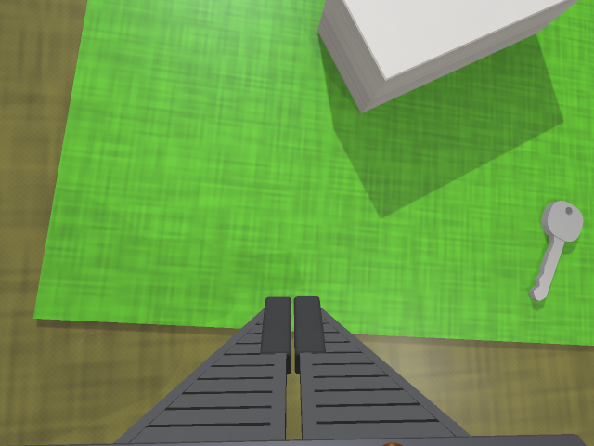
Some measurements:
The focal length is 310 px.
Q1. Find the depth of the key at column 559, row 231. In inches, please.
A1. 6.0

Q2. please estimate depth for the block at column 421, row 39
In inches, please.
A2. 4.9

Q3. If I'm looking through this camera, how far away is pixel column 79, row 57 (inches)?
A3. 5.3

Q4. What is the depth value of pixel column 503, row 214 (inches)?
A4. 6.0

